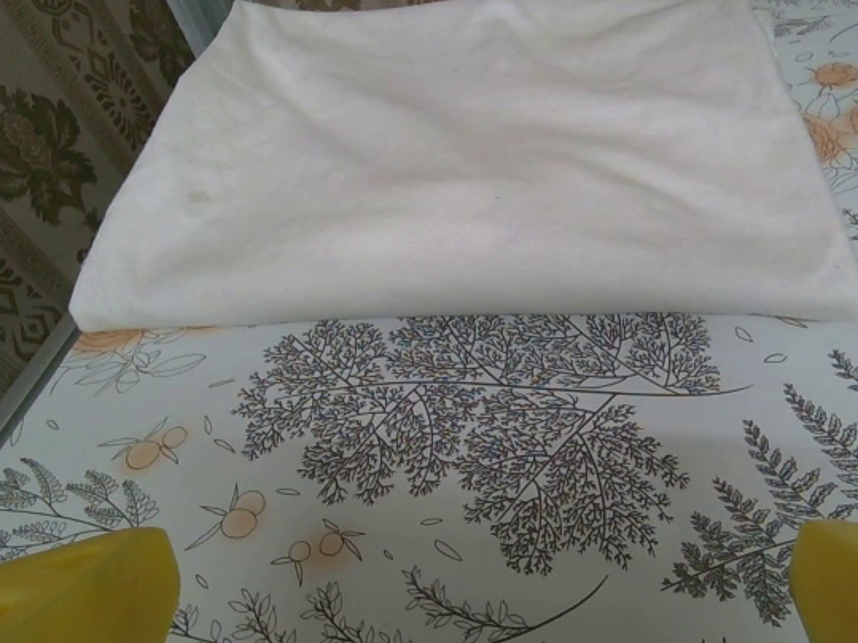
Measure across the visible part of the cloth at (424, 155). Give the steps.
Real span: about 26.2 cm
Opposite edges: (137, 160), (811, 150)
Apparent span = sqrt((811 - 137)^2 + (160 - 150)^2) = 674 px
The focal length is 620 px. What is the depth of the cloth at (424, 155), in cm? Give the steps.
Depth = focal length * real span / apparent span = 620 * 26.2 / 674 = 24.1 cm
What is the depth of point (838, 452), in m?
0.165
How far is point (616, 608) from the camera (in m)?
0.149
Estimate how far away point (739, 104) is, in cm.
23.2
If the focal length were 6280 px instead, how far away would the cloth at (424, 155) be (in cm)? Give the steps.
Depth = focal length * real span / apparent span = 6280 * 26.2 / 674 = 244.1 cm
